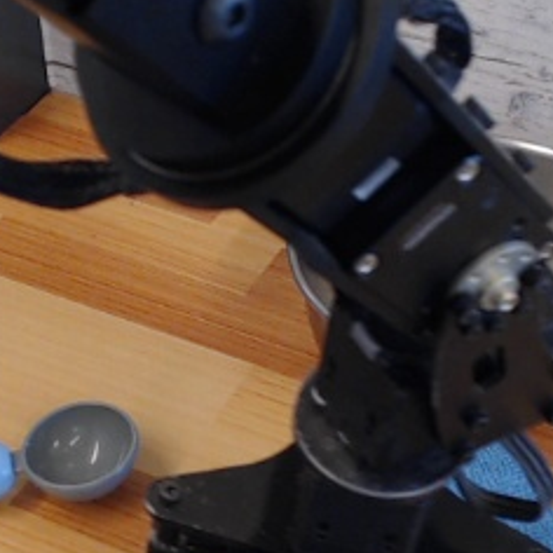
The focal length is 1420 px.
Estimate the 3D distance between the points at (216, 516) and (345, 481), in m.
0.055
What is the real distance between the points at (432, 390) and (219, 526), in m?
0.083
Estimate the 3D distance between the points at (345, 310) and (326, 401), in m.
0.030
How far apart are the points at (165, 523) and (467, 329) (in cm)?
12.5
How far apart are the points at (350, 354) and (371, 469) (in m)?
0.027
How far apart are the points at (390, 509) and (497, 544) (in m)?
0.043
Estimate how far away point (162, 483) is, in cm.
35.3
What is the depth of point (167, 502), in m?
0.349
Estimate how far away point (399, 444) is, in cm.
29.7
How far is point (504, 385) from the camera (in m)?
0.284
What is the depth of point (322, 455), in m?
0.308
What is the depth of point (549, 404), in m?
0.304
